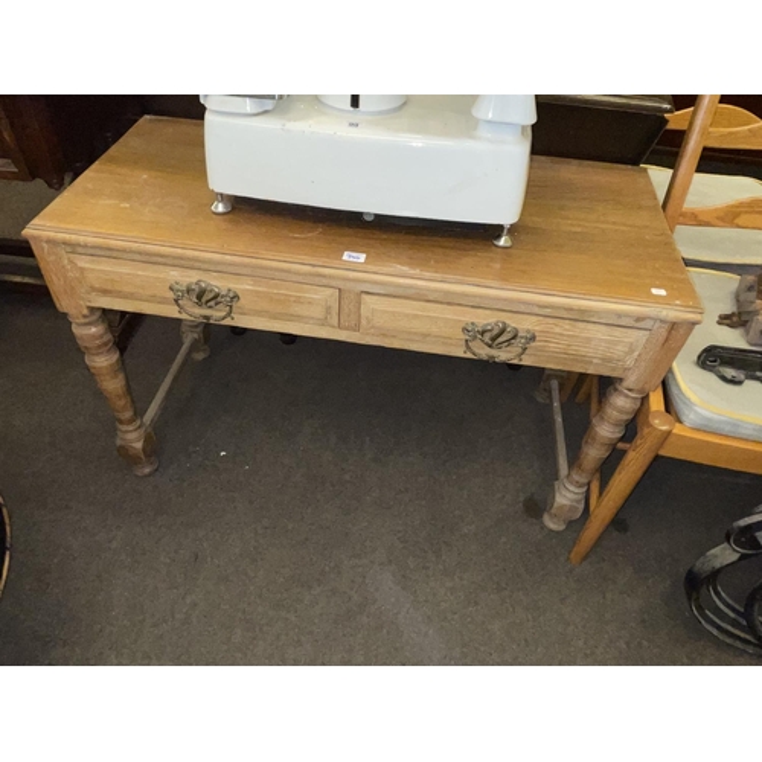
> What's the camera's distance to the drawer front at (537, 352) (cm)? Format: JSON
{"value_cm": 140.1}
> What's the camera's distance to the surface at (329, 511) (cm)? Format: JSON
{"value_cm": 182.7}
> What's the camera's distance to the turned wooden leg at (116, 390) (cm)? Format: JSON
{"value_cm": 166.5}
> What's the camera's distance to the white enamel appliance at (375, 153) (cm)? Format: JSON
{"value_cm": 128.6}
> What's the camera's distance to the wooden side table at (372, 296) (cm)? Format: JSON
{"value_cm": 137.4}
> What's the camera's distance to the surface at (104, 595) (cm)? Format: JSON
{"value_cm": 166.1}
